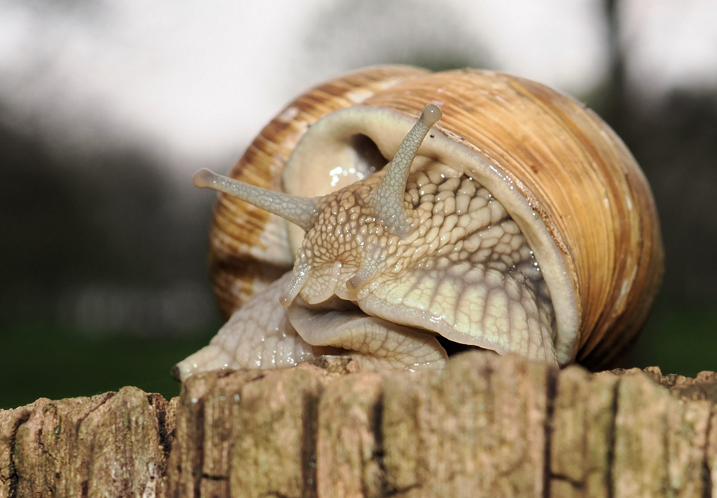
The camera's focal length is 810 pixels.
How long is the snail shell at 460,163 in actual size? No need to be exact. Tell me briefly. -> Somewhere around 42 mm.
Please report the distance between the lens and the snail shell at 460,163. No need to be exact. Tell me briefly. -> Looks like 75 mm.
